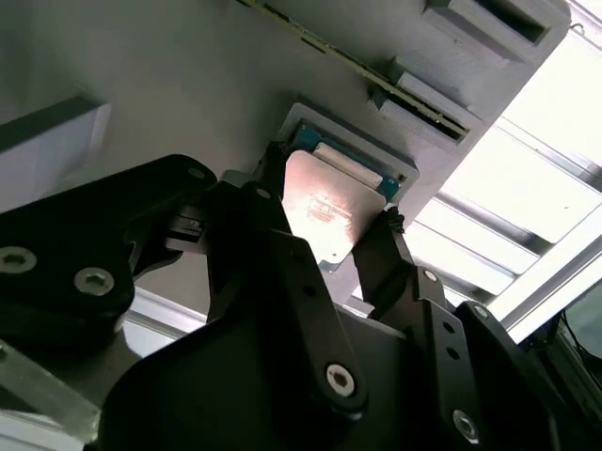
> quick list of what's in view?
black gripper, metal-topped square part, grey plate, thin green board, white slats
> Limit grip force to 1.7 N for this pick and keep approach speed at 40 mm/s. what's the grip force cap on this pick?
Grip force is capped at 1.7 N.
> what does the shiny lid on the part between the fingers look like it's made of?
It looks like bare metal.
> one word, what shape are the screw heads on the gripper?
round
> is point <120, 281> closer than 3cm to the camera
No
